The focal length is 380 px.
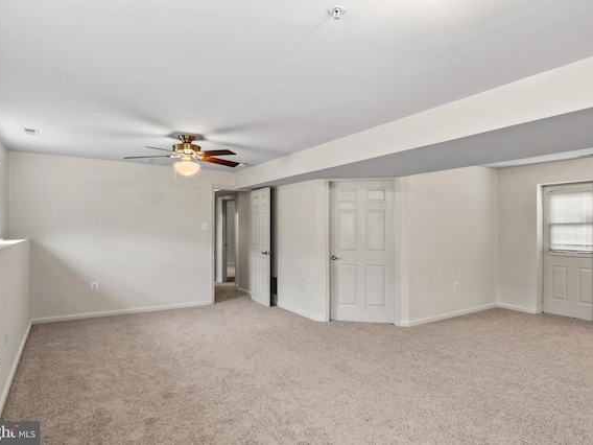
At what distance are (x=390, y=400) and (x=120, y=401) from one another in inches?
81.9

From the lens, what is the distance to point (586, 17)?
1.72 meters

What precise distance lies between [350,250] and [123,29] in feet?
13.4

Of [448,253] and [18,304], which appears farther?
[448,253]

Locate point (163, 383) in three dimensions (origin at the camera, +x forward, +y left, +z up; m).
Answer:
(3.24, 1.13, -1.37)

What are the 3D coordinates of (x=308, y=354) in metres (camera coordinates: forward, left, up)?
(3.96, -0.13, -1.38)

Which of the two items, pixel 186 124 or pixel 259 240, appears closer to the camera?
pixel 186 124

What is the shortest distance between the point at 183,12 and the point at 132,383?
2.91 meters

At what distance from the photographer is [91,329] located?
490 centimetres

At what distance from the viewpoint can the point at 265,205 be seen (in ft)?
20.7

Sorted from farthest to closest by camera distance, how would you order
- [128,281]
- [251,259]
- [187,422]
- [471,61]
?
[251,259]
[128,281]
[187,422]
[471,61]

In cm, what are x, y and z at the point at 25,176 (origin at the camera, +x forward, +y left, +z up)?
(511, 361, 62)

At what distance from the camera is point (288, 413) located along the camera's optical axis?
2741 mm

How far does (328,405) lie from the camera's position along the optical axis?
2843mm

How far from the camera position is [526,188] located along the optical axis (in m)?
5.96

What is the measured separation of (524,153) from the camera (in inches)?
136

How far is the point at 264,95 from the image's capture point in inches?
110

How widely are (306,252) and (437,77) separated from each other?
11.6 feet

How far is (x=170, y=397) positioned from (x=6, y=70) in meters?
2.53

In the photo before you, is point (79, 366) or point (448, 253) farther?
point (448, 253)

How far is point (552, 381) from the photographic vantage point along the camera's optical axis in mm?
3262

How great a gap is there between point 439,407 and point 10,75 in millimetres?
3733

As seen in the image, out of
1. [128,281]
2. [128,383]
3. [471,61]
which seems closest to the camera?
[471,61]
